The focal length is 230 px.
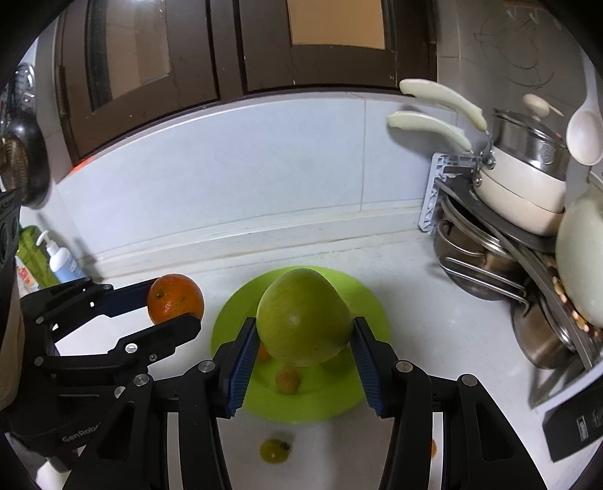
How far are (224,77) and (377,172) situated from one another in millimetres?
305

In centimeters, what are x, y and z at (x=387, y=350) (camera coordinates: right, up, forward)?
(3.3, -3.7, 8.5)

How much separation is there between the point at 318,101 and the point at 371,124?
0.090 m

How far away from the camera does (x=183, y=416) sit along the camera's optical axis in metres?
0.049

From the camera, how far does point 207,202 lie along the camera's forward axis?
0.352 m

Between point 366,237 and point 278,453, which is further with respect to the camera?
point 366,237

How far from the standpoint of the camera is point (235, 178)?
33.4cm

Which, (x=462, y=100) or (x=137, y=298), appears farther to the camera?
(x=462, y=100)

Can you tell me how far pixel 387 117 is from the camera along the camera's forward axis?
0.914ft

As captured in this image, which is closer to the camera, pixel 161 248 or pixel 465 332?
pixel 465 332

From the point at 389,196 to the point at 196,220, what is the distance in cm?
34.7

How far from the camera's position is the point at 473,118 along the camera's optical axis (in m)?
0.203

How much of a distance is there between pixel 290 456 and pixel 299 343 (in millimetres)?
186

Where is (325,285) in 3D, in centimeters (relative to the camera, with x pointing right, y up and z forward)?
(0.9, -1.2, 10.4)

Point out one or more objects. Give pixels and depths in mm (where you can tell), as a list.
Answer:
- big green pomelo-like fruit (304, 318): 95 mm
- small orange (433, 448)
- small green fruit (274, 450): 164 mm

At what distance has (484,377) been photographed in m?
0.204

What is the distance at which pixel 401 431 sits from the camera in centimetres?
4.6

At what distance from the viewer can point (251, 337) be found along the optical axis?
3.95 inches
